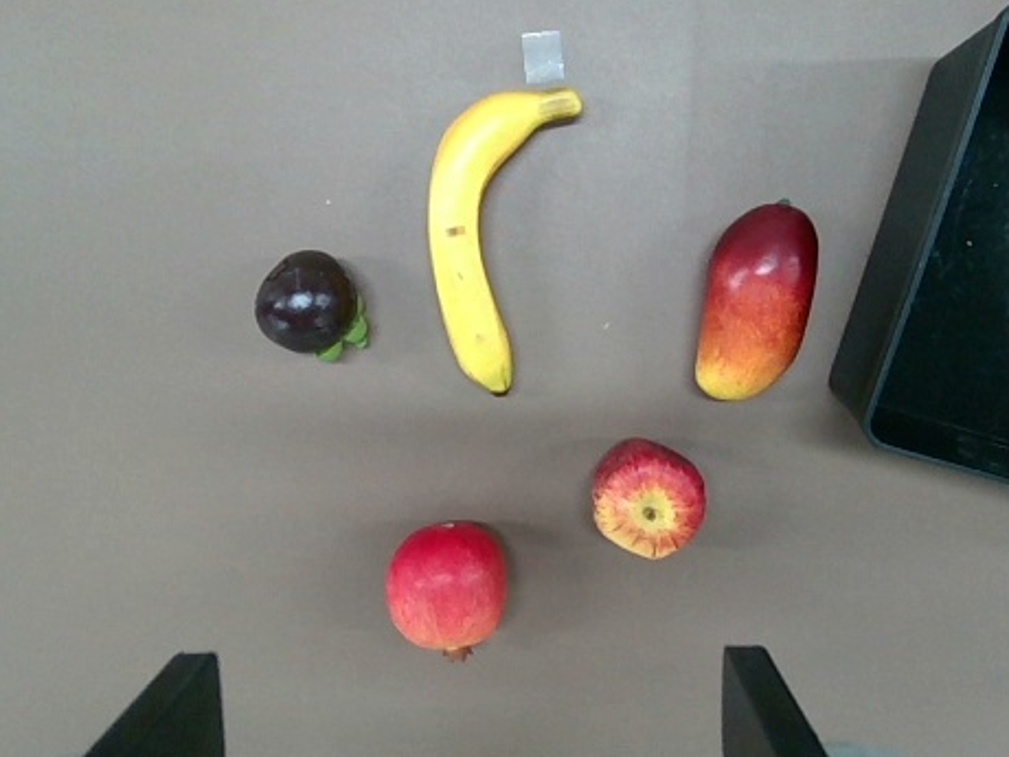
Suppose the banana and the apple swapped spots. In the image, which side of the banana would the apple then be on: left or right?
left

Suppose the banana is moved to where the apple now sits. Which way does it go in the image, left or right?
right

A caption banner slides in from one edge of the photo. From which edge, bottom or top, must it come to cover the apple before the banana?
bottom

